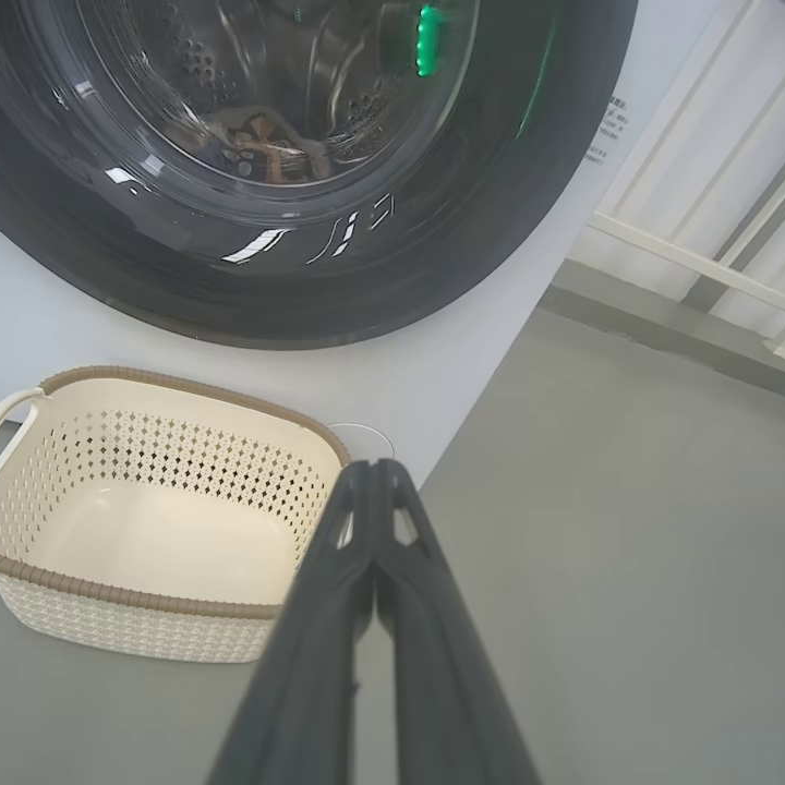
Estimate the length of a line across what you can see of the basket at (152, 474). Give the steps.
Actual size ≈ 22.7 cm
Endpoints: (109, 649), (177, 378)
Size in the image = sqrt((177 - 109)^2 + (649 - 378)^2) = 279 px
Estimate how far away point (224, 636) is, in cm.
38.3
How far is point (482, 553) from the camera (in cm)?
64.4
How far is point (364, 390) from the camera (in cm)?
52.6
